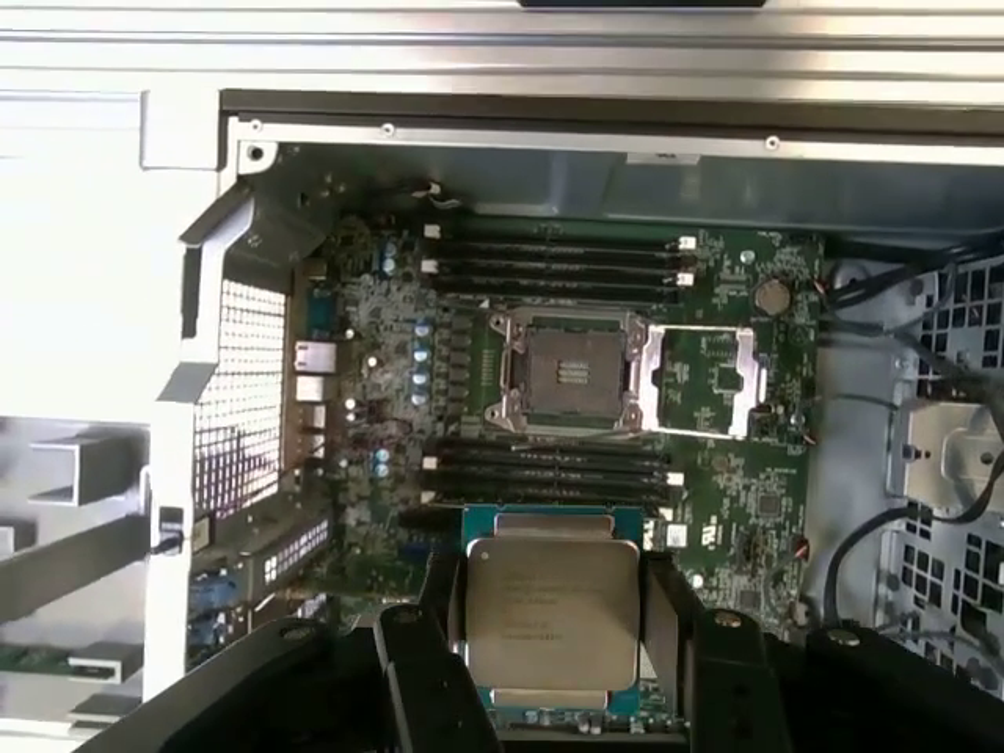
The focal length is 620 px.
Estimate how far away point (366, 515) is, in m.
0.387
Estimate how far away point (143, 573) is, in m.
0.418
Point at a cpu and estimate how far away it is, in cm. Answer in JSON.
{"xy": [551, 618], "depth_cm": 15.5}
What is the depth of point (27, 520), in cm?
41.6
